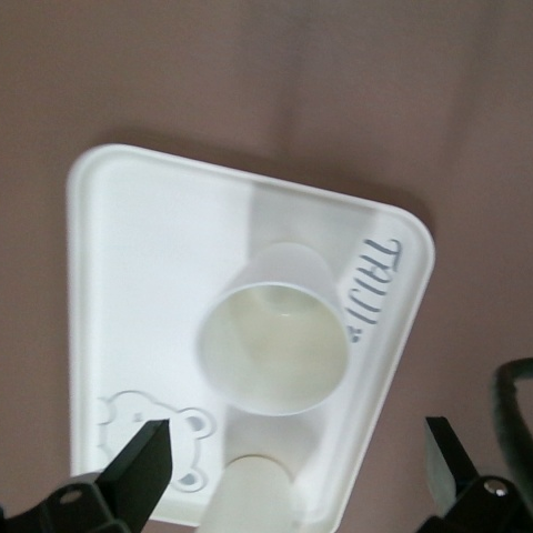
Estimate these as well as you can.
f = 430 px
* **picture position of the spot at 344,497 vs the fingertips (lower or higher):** lower
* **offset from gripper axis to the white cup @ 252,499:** left: 4 cm; down: 13 cm
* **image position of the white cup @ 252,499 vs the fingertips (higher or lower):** lower
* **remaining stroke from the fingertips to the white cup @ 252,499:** 14 cm
